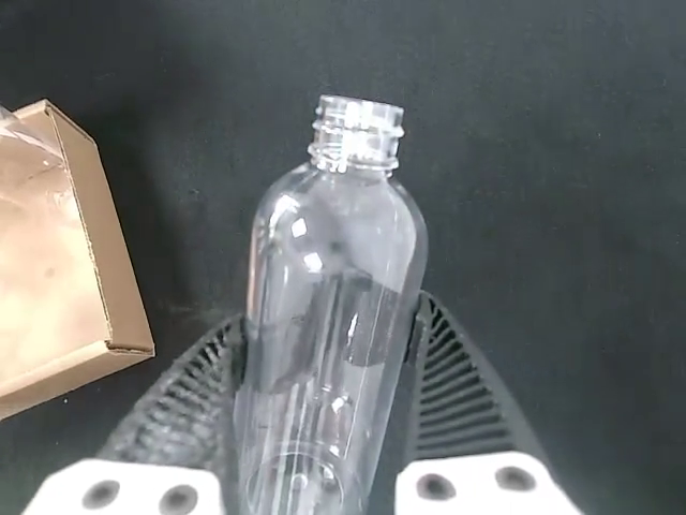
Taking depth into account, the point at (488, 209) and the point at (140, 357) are 8 in apart.
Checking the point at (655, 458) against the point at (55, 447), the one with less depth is the point at (655, 458).
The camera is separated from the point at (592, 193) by 11 in.
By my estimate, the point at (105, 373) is 11 in from the camera.
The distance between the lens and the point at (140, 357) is 11 in.
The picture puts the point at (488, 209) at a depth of 11 in.
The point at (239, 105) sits 12 in from the camera.
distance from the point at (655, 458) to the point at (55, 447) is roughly 13 in
